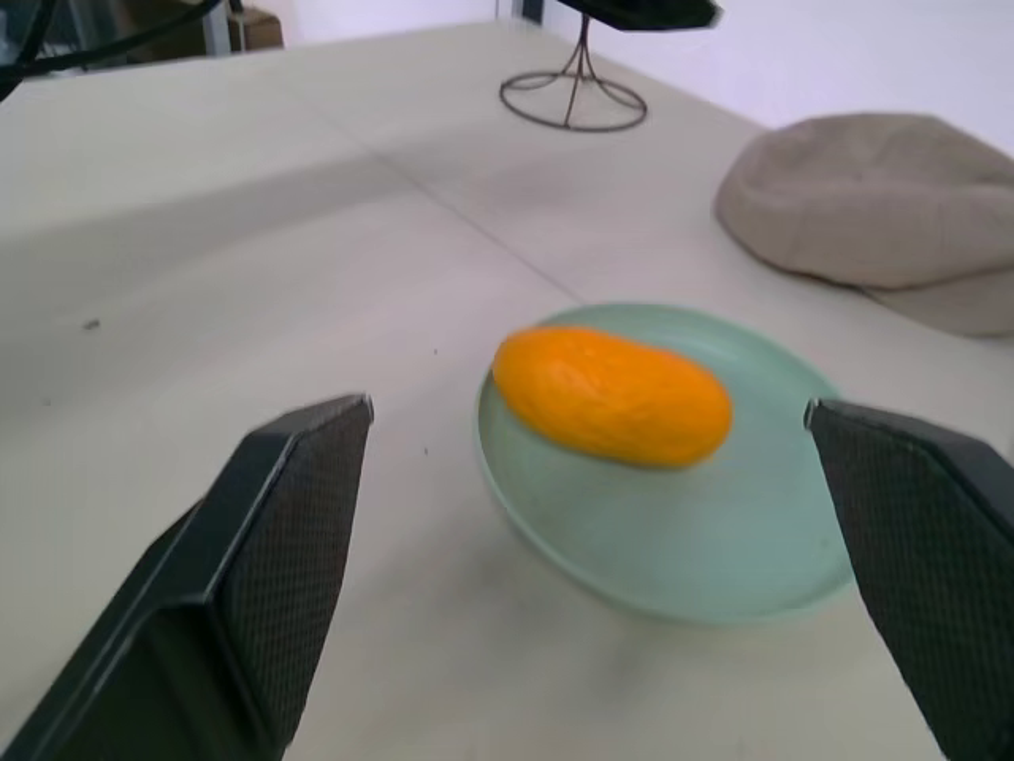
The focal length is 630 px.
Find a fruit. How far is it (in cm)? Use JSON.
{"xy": [604, 395], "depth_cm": 27.2}
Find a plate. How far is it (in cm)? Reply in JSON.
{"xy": [769, 566], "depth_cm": 25.7}
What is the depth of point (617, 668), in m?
0.23
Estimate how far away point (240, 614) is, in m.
0.06
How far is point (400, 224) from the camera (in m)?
0.46
